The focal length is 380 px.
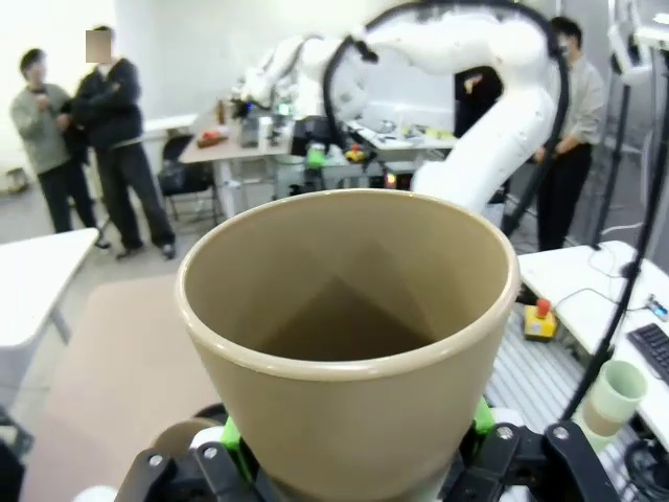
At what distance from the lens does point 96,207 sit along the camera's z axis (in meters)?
3.182

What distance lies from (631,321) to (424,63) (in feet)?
2.723

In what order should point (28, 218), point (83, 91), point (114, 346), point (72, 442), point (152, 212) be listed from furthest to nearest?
point (28, 218) → point (152, 212) → point (83, 91) → point (114, 346) → point (72, 442)

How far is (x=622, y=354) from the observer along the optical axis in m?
0.698

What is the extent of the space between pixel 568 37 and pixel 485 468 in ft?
7.568

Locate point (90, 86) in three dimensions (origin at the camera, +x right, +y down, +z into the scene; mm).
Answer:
(-1470, -1032, 1805)

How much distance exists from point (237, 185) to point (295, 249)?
1.930 m

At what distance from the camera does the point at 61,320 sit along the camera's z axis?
926 mm

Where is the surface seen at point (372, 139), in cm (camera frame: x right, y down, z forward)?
(23.0, -70.0, 219.2)

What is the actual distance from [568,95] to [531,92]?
6.7 centimetres

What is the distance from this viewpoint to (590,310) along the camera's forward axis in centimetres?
83.9

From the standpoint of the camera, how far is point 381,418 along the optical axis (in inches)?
2.55

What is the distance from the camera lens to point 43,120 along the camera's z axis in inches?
71.82

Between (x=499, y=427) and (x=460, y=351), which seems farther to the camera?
(x=499, y=427)

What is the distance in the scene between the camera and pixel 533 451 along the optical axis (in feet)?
0.277

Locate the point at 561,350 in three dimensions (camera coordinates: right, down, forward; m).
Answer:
(0.570, 0.234, 0.817)

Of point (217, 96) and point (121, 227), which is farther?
point (217, 96)

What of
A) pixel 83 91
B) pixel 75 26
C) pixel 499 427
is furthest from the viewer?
pixel 75 26

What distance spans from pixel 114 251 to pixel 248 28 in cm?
324.0

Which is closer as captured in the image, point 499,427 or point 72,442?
point 499,427

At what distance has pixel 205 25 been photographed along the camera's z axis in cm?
394.5

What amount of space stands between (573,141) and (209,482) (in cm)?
218.4

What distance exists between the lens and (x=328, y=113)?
2.249ft
